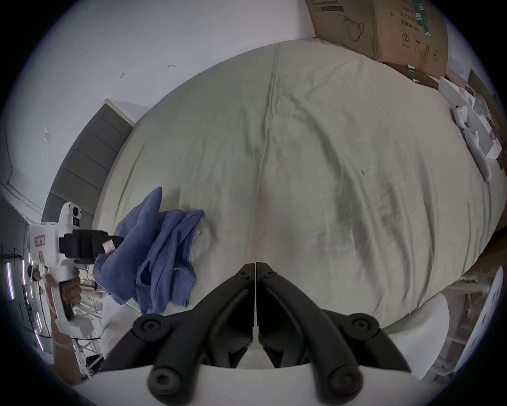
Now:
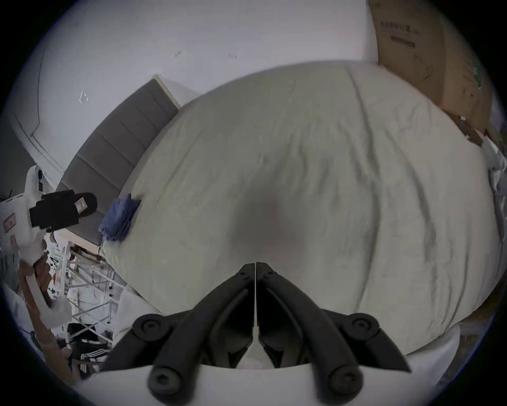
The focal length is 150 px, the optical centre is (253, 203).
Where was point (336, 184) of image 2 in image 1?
[226, 163]
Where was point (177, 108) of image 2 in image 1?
[132, 125]
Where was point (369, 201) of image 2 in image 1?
[256, 169]
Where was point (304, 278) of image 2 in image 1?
[199, 254]
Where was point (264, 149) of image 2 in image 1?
[179, 149]
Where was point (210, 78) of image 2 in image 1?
[155, 90]
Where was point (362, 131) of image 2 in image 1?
[264, 104]
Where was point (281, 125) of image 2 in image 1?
[196, 123]
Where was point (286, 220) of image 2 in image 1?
[186, 206]
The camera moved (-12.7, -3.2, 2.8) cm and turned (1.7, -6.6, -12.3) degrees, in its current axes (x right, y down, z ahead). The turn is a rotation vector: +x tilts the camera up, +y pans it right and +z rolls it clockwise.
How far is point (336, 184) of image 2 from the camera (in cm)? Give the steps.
In image 1: (226, 163)
Lens distortion: too large to triangulate
Depth by eye ≈ 20.2 cm
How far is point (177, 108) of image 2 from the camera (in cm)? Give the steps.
In image 1: (132, 125)
Lens distortion: too large to triangulate
Depth by eye ≈ 95.3 cm
